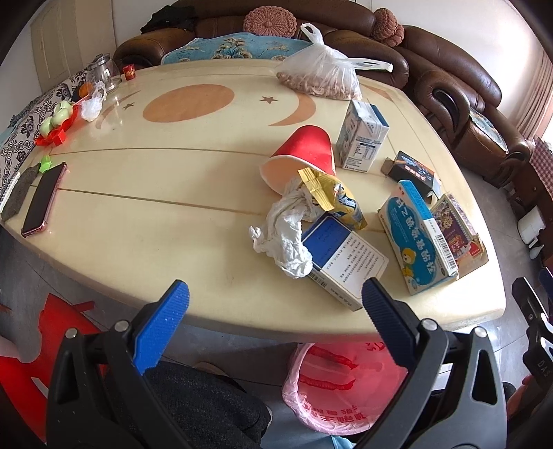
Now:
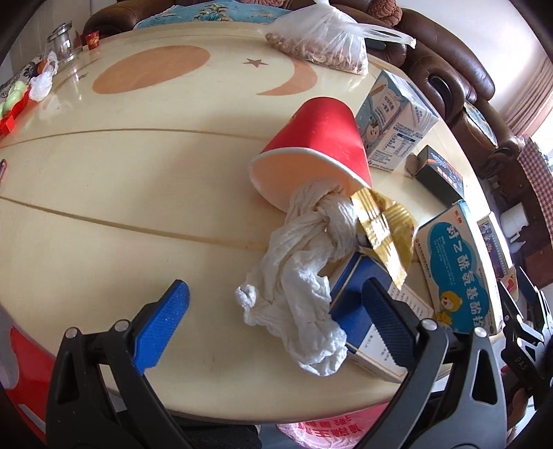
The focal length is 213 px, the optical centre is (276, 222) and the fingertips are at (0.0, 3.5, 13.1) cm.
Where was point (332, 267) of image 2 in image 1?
[309, 223]
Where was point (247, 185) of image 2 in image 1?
[261, 181]
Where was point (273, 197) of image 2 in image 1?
[276, 187]
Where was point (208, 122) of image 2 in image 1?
[235, 145]
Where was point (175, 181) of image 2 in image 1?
[215, 179]
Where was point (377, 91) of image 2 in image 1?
[348, 115]
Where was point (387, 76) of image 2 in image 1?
[353, 104]
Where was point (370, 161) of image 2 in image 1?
[347, 165]
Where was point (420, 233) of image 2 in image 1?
[382, 210]
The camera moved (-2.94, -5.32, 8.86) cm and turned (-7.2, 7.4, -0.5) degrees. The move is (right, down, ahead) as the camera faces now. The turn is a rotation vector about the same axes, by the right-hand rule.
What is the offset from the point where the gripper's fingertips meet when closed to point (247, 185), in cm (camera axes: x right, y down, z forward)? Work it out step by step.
Match in image 1: (261, 181)
Lens distortion: small
With the camera's turn undone = (261, 181) rotated by (7.2, -7.4, 0.5) degrees = (232, 151)
Disparity in y = 151 - 185 = -34 px
Pixels from centre = 151 - 222 = -71 px
Depth = (focal length · move down - pixels from centre · move ahead) / disparity = (213 · (-5.32) - (-71) · 8.86) / (-34) = (-1133.16 - (-629.06)) / (-34) = -504.1 / (-34) = 14.8 cm
Right of the camera = (x - centre x) · depth / focal length = (247 - 276) · 14.8 / 213 = -2.0 cm
Down from the camera = (y - centre y) · depth / focal length = (185 - 222) · 14.8 / 213 = -2.6 cm
Offset = (right, down, depth) - fingertips = (-2.0, -2.6, 14.8) - (0.0, 3.5, 13.1) = (-2.0, -6.1, 1.7) cm
Is that point where the fingertips would close? no
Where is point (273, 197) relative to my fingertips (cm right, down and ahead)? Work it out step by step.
Match in image 1: (276, 187)
Lens distortion: small
With the camera's turn undone = (276, 187) rotated by (7.2, -7.4, 0.5) degrees = (248, 158)
Disparity in y = 158 - 197 = -39 px
Pixels from centre = 158 - 222 = -64 px
Depth = (focal length · move down - pixels from centre · move ahead) / disparity = (213 · (-5.32) - (-64) · 8.86) / (-39) = (-1133.16 - (-567.04)) / (-39) = -566.12 / (-39) = 14.5 cm
Right of the camera = (x - centre x) · depth / focal length = (273 - 276) · 14.5 / 213 = -0.2 cm
Down from the camera = (y - centre y) · depth / focal length = (197 - 222) · 14.5 / 213 = -1.7 cm
Offset = (right, down, depth) - fingertips = (-0.2, -1.7, 14.5) - (0.0, 3.5, 13.1) = (-0.2, -5.2, 1.4) cm
Is that point where the fingertips would close? no
